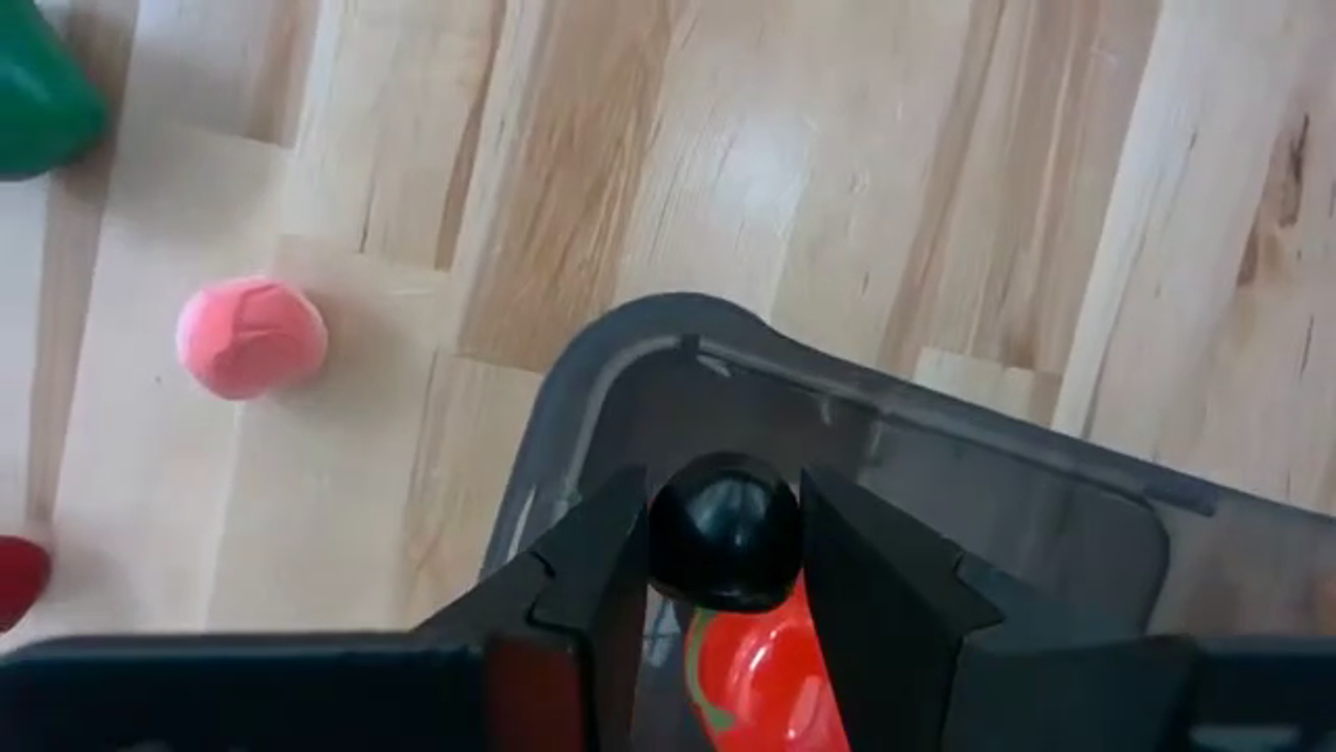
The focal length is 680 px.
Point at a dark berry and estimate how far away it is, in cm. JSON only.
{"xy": [727, 539], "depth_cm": 10.1}
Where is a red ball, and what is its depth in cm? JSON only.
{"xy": [765, 669], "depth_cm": 15.3}
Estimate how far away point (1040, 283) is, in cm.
19.5
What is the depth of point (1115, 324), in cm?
19.7
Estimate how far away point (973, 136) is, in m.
0.19
